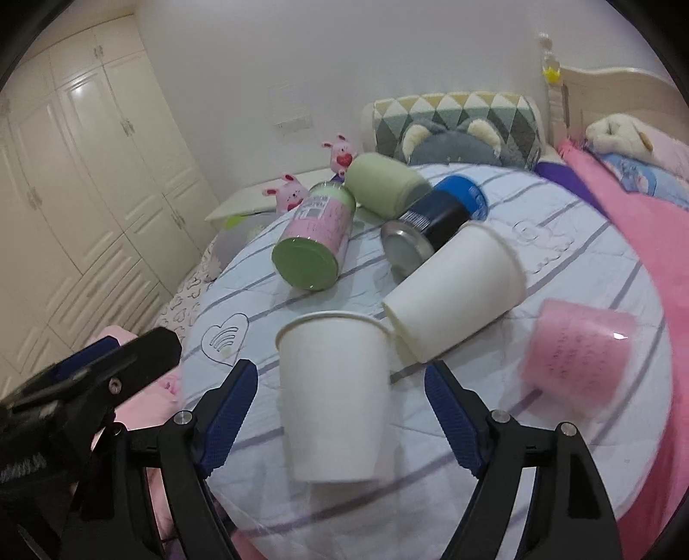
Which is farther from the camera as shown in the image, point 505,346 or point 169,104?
point 169,104

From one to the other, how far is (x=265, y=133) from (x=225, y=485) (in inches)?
63.63

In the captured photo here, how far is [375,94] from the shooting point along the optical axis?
37.34 inches

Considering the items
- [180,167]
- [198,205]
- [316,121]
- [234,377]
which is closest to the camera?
[234,377]

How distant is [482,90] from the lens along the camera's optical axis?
2.414ft

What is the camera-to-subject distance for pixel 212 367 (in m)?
0.233

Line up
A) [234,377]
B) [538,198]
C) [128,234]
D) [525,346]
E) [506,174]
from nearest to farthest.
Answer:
[234,377] < [525,346] < [538,198] < [506,174] < [128,234]

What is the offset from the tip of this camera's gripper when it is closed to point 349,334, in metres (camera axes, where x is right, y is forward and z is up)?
(0.003, 0.011, 0.016)

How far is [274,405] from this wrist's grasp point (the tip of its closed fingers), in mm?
91

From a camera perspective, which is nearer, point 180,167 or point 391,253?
point 391,253

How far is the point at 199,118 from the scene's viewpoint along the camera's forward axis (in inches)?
51.47

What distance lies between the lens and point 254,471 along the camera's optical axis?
0.496 ft

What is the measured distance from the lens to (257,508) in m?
0.130

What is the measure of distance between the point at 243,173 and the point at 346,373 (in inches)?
71.32

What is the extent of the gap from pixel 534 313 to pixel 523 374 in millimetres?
70

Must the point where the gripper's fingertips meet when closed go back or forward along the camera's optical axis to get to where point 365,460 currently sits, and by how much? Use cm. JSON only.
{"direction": "back", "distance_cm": 2.0}

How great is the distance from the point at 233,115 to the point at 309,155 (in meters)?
0.578

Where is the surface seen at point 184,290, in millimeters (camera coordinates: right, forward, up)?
(-854, 1277, 27)

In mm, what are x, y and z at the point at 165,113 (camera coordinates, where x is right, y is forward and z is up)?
(-1256, 1258, 1305)

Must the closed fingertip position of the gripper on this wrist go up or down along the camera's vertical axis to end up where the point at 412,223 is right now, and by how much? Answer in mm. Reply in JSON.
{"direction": "up", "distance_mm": 94}

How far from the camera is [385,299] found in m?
0.173

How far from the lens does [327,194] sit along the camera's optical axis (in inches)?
11.51

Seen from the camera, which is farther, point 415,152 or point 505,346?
point 415,152

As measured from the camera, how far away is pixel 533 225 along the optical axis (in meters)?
0.240

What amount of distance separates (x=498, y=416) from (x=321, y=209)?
0.244m

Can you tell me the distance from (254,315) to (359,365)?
0.169 metres

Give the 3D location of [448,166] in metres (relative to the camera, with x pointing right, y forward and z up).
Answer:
(0.189, 0.402, 0.226)
